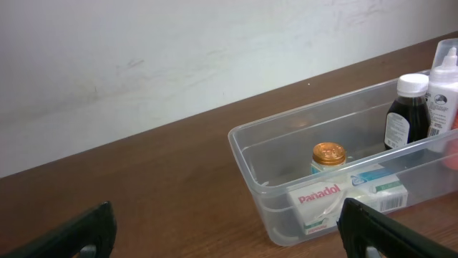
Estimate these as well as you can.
Measured along the approach axis, the fingertips are short of the gold-lidded balm jar at (330, 155) by 177 millimetres.
From the hand's current position, the white bottle at (442, 86) is to the right.
Counting only the direction the gripper points, the white bottle at (442, 86) is ahead of the jaw tips by 202 millimetres.
The fingertips would draw even with the dark bottle at (408, 121) after a forward move of 198 millimetres.
